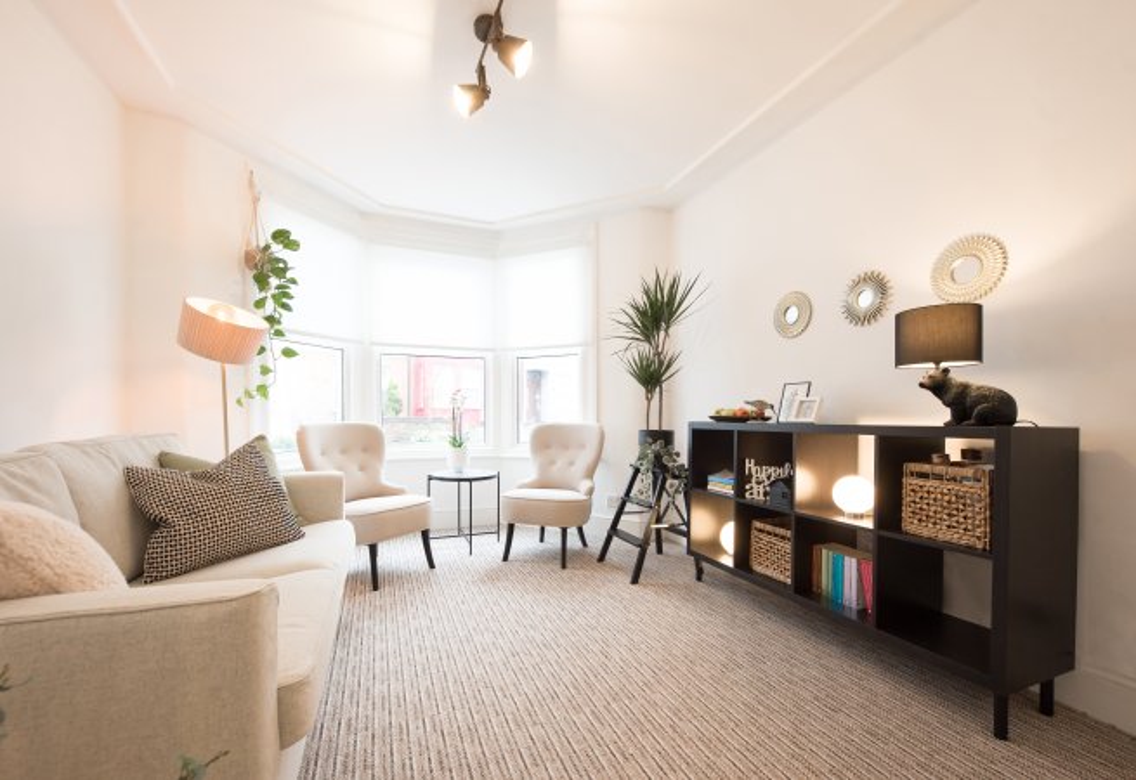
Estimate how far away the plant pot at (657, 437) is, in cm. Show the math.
Edges: (638, 437), (673, 437)
Actual size ≈ 24.9 cm
Size in pixels = 673 − 638 = 35 px
Focal length ≈ 520 px
Distance from the camera = focal length × actual size / size in pixels = 520 × 24.9 / 35 = 369.9 cm
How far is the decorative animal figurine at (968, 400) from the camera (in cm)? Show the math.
Edges: (917, 384), (1016, 422)
Actual size ≈ 35.9 cm
Size in pixels = √((1016 − 917)² + (422 − 384)²) = 106 px
Distance from the camera = focal length × actual size / size in pixels = 520 × 35.9 / 106 = 176.1 cm
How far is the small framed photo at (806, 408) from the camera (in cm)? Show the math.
Edges: (790, 411), (818, 411)
Actual size ≈ 14.4 cm
Size in pixels = 818 − 790 = 28 px
Distance from the camera = focal length × actual size / size in pixels = 520 × 14.4 / 28 = 267.4 cm
